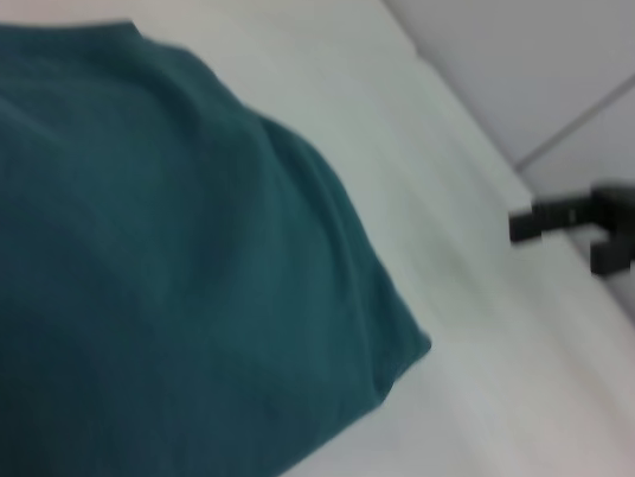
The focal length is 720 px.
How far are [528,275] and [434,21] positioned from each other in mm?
375

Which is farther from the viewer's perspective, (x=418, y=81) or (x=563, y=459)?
(x=418, y=81)

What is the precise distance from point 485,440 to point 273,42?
0.35m

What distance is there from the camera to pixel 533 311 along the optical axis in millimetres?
630

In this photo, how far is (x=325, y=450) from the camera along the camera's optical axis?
33.3 centimetres

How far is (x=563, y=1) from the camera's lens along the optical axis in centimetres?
81.5

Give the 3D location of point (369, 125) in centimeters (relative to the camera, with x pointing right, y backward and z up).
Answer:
(4.5, -63.3, 9.9)

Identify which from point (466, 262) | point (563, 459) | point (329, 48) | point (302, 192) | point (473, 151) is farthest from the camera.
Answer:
point (473, 151)

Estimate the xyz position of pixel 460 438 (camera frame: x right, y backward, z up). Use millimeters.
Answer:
(83, -423, -116)

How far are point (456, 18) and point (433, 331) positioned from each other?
1.719ft

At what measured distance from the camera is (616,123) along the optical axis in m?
0.80

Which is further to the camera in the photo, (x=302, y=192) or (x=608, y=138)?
(x=608, y=138)

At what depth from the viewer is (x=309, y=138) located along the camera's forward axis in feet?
1.75

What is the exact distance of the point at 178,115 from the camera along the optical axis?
1.105ft

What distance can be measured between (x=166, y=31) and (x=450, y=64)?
0.50 metres

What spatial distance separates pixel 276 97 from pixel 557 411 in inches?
12.16

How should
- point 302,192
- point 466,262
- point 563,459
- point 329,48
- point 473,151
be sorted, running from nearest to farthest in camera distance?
point 302,192 → point 563,459 → point 466,262 → point 329,48 → point 473,151

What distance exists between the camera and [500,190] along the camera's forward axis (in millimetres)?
782

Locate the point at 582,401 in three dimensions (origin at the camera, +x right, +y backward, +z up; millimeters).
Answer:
(208, -582, -129)

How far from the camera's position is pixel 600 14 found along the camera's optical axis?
79.8cm

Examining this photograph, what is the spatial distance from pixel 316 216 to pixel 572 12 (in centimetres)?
58.1

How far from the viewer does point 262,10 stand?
2.047ft

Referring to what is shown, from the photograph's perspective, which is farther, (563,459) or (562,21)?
(562,21)
